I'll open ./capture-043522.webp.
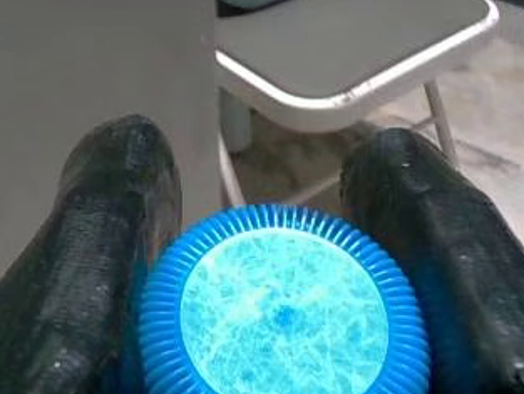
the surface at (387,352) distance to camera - 7.0 centimetres
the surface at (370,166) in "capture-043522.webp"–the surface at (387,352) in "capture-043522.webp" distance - 3.0 centimetres
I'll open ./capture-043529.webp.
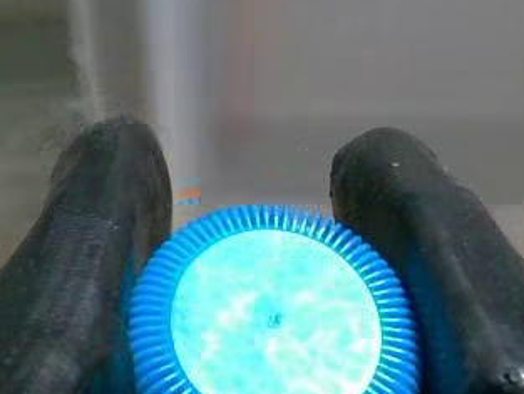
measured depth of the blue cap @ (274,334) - 7.1 centimetres
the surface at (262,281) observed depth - 7.4 centimetres
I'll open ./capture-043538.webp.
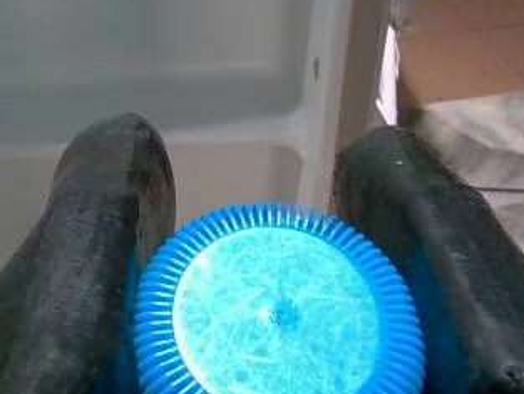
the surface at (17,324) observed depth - 5.8 centimetres
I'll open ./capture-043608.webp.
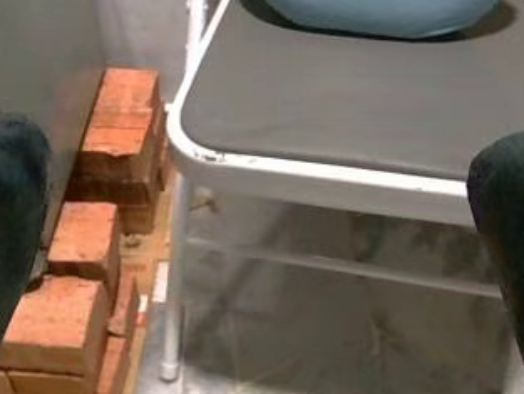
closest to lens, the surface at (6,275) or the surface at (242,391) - the surface at (6,275)
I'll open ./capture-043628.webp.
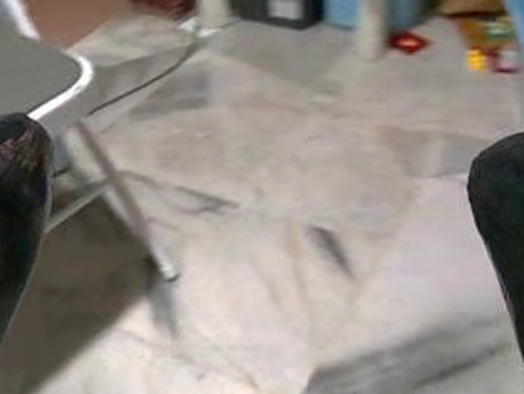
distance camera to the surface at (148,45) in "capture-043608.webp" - 107.0 centimetres
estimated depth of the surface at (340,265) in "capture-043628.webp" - 112.8 centimetres
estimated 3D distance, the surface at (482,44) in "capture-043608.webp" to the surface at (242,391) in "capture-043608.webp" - 52.6 centimetres
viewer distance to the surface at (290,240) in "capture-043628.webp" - 117.1 centimetres
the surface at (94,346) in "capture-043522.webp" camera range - 5.8 centimetres
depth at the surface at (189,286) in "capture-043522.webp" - 7.3 centimetres
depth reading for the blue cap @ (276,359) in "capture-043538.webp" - 6.8 centimetres
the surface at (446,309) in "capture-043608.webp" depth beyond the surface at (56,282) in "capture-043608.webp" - 20.5 centimetres
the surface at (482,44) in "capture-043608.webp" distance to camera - 73.7 centimetres
